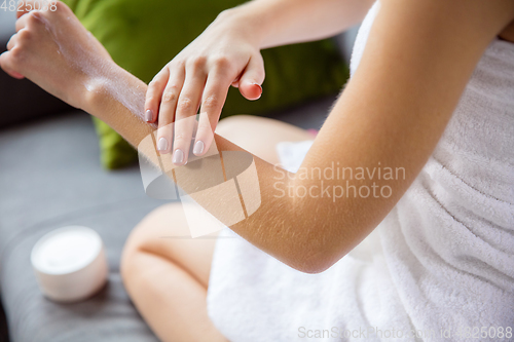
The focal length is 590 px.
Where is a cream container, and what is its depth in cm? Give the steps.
Location: (70, 264)
Edges: (50, 299), (89, 228)
Size in pixels = sqrt((89 - 50)^2 + (299 - 228)^2) = 81 px
True size: about 7.6 cm
Depth = focal length * true size / size in pixels = 590 * 7.6 / 81 = 55.4 cm
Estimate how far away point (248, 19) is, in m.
0.43
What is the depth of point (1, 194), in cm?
67.8
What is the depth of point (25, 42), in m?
0.39
